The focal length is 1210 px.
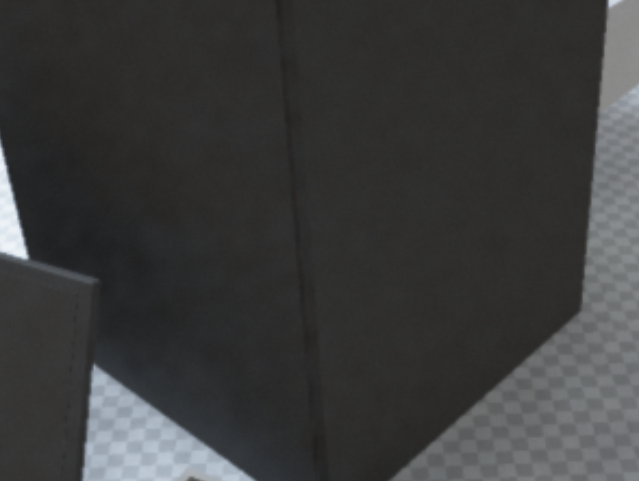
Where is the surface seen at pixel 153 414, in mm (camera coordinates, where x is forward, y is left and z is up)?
(869, 119, -124)

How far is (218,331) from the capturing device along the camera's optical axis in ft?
2.464

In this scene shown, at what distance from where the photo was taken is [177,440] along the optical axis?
0.847 metres

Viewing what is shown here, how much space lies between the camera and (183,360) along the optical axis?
80.3cm

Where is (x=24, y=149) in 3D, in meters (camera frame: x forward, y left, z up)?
(0.822, 0.201, 0.062)

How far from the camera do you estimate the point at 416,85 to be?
2.149 feet

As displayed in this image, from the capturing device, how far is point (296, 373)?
708mm

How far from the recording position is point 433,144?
690 millimetres

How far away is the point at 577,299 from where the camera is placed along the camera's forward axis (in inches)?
36.18

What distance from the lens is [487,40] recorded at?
69.0cm

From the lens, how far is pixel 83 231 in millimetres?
818
